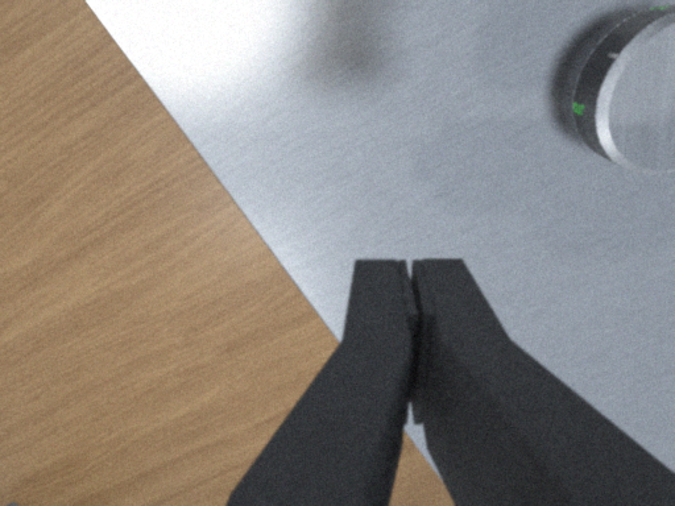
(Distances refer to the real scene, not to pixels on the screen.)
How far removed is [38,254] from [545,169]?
140.8 centimetres

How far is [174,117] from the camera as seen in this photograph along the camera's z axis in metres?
0.269

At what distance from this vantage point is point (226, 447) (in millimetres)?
1681

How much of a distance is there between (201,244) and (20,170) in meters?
0.487

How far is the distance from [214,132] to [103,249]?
1.177 meters

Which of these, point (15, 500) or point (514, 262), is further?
point (15, 500)

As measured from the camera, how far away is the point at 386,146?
27.9 centimetres

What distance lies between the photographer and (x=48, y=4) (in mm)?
1005

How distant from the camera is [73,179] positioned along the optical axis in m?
1.193

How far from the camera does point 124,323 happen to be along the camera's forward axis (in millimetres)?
1411

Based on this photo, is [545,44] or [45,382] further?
[45,382]

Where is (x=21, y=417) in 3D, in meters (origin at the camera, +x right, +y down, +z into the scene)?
(-1.105, 0.575, 1.593)

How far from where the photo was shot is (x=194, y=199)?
122.4 centimetres

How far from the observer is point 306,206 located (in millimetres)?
297

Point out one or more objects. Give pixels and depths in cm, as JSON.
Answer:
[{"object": "can", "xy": [632, 94], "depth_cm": 23.3}]

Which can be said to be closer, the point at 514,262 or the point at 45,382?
the point at 514,262

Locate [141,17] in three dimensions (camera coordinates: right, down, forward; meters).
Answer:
(-0.105, -0.126, 0.244)

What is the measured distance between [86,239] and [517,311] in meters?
1.258
